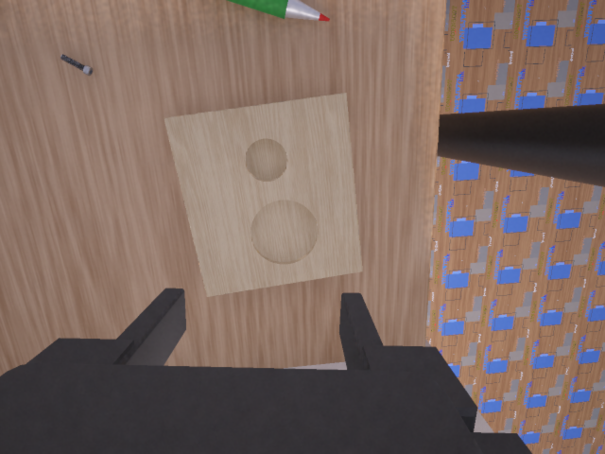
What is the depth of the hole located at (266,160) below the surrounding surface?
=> approximately 0.008 m
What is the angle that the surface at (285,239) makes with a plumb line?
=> approximately 90°
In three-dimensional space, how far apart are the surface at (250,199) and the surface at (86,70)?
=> approximately 0.141 m
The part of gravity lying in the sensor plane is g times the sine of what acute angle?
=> approximately 17°
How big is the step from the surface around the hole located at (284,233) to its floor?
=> approximately 0.005 m
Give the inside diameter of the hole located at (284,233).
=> approximately 0.054 m
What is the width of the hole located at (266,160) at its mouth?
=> approximately 0.032 m
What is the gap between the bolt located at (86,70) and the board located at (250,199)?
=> approximately 0.057 m
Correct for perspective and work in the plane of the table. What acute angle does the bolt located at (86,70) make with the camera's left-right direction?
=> approximately 29°
